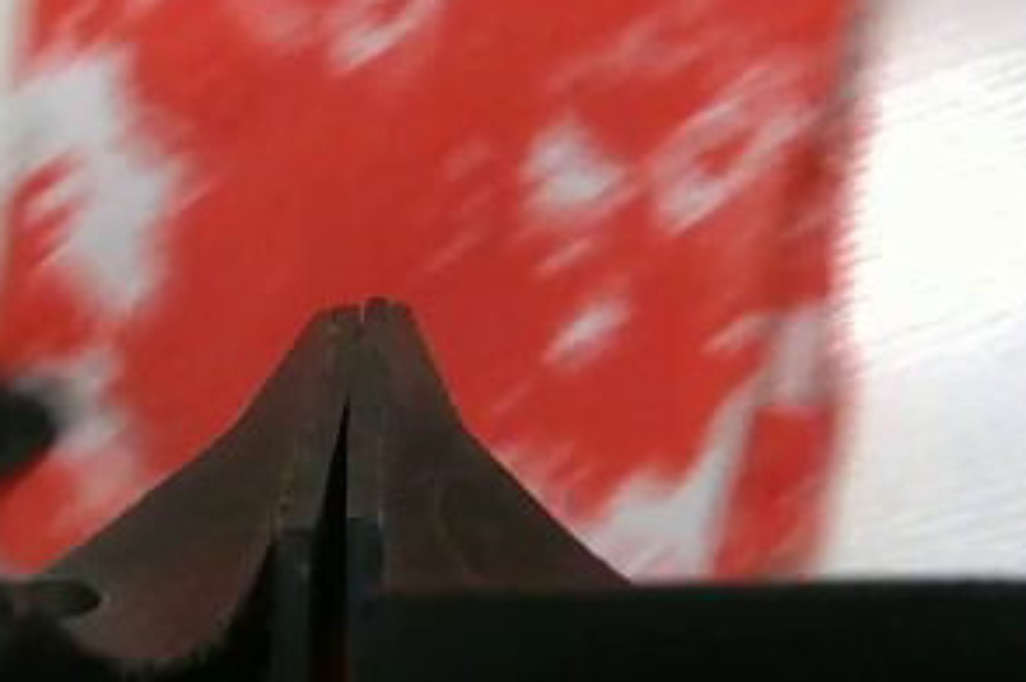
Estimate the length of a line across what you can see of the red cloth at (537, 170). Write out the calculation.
Real size ≈ 21.8 cm
Opposite edges: (19, 130), (836, 193)
Size in pixels = √((836 − 19)² + (193 − 130)²) = 819 px
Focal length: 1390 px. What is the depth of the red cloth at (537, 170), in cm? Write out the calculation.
Depth = focal length × real size ÷ size in pixels = 1390 × 21.8 ÷ 819 = 37.0 cm
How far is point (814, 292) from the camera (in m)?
0.33
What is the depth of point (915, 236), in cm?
34.1
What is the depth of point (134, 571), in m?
0.08
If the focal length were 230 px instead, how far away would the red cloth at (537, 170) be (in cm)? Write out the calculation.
Depth = focal length × real size ÷ size in pixels = 230 × 21.8 ÷ 819 = 6.1 cm
